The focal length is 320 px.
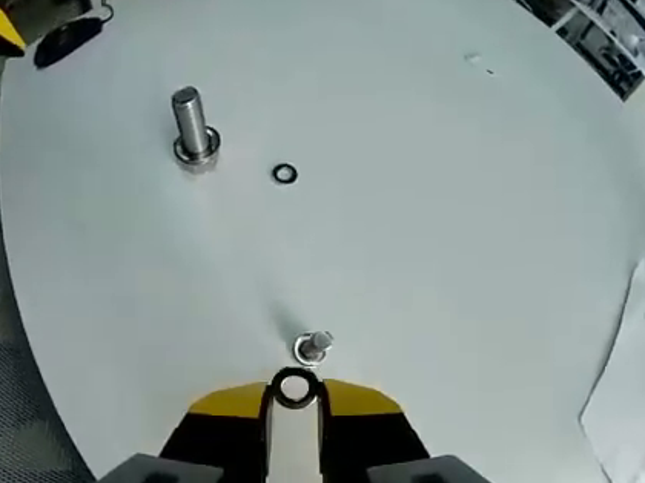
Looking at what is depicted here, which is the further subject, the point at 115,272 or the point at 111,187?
the point at 111,187

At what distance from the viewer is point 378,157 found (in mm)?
266

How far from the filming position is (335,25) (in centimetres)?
35.2

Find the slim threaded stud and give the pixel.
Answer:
(312, 344)

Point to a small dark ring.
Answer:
[284,174]

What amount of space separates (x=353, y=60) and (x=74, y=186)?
0.310m

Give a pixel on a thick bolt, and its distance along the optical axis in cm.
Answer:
(192,124), 19.4 cm

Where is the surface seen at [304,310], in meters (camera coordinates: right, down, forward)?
(-0.011, 0.044, 0.206)

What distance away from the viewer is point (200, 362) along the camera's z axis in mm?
181

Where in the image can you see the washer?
[294,390]

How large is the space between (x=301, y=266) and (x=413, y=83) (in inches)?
9.73

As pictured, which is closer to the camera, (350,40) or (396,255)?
(396,255)

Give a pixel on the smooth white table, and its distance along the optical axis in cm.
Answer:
(461, 213), 25.7 cm

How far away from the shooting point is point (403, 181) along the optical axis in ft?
0.851

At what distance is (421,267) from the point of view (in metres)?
0.231

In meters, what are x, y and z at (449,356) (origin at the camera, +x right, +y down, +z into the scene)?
(0.091, 0.080, 0.208)

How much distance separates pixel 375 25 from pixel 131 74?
31.8 cm

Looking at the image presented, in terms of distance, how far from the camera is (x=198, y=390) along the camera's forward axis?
0.174 metres

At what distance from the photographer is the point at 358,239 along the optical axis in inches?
9.13

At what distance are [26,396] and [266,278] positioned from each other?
0.702 feet

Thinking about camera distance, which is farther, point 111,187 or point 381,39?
point 381,39

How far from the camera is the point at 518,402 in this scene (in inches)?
7.89
